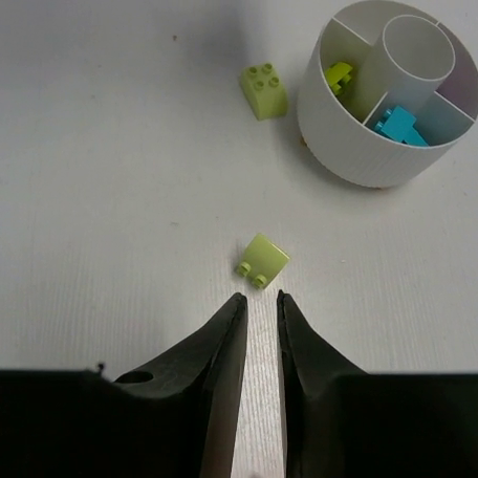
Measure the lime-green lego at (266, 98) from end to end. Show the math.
Real span: about 4.9 cm
Edge pixels: (256, 66), (273, 117)
Span in pixels = sqrt((273 - 256)^2 + (117 - 66)^2) = 54 px
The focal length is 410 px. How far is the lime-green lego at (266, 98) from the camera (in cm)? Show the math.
Distance from the camera = focal length * real span / span in pixels = 410 * 4.9 / 54 = 37.2 cm
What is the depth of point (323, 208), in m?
0.39
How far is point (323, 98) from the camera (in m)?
0.32
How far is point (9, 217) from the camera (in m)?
0.32
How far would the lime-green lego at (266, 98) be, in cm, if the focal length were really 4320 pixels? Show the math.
Distance from the camera = focal length * real span / span in pixels = 4320 * 4.9 / 54 = 392.0 cm
